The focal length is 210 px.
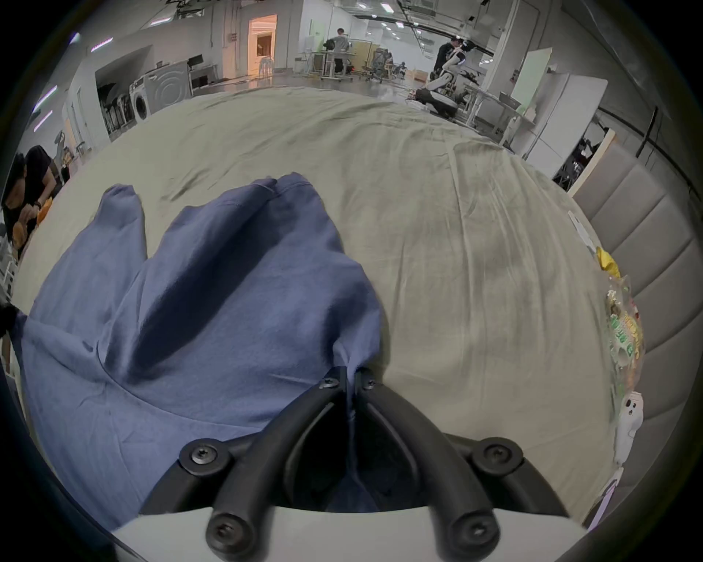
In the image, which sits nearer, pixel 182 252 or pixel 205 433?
pixel 205 433

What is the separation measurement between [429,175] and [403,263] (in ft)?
0.51

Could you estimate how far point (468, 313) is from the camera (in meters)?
0.14

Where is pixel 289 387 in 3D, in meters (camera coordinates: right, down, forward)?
(-0.033, 0.056, 0.097)

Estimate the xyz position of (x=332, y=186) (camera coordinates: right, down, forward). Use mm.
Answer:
(-18, -91, 184)

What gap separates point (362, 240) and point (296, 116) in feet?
1.04

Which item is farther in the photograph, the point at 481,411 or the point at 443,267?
the point at 443,267

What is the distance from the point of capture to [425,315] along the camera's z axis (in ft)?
0.43

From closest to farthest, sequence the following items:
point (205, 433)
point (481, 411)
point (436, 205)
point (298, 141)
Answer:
point (205, 433)
point (481, 411)
point (436, 205)
point (298, 141)

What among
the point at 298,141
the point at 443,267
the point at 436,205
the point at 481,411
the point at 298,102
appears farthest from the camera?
the point at 298,102

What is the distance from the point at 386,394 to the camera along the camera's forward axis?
78mm

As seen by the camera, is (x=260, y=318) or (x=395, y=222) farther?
(x=395, y=222)

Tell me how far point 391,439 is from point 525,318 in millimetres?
169

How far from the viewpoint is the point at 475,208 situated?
20.9 centimetres

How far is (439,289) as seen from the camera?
144 mm

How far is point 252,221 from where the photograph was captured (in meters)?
0.14

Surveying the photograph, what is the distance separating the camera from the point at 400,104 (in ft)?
1.51

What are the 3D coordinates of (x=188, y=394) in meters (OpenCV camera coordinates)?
(-0.095, 0.066, 0.084)

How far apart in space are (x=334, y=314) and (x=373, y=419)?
0.06 meters

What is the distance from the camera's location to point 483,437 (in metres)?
0.09

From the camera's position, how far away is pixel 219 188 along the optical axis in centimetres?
16.5

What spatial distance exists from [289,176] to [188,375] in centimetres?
18.8

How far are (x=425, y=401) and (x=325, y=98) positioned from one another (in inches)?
23.91
